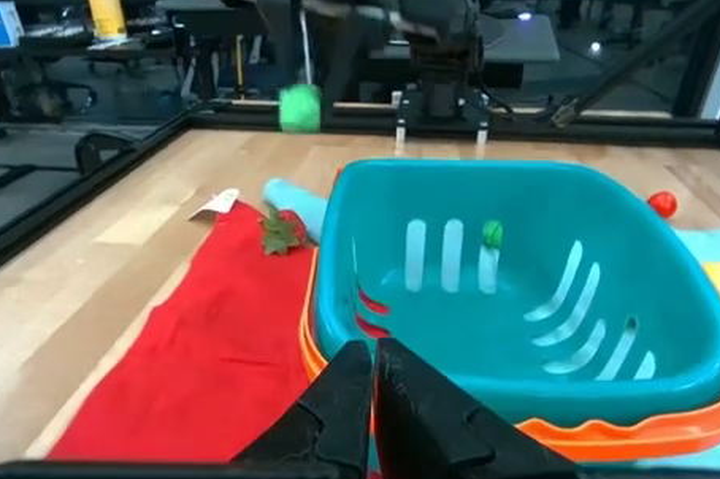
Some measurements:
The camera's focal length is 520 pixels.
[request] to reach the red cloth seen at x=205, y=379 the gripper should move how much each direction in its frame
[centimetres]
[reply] Left by 7.9 cm, down by 10.2 cm and forward by 15.9 cm.
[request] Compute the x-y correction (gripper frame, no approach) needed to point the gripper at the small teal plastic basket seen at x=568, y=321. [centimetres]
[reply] Right by 14.1 cm and down by 8.1 cm.
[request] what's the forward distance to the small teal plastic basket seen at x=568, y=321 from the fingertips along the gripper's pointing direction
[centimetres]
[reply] Approx. 19.3 cm.
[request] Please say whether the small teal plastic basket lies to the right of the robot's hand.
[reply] Yes.
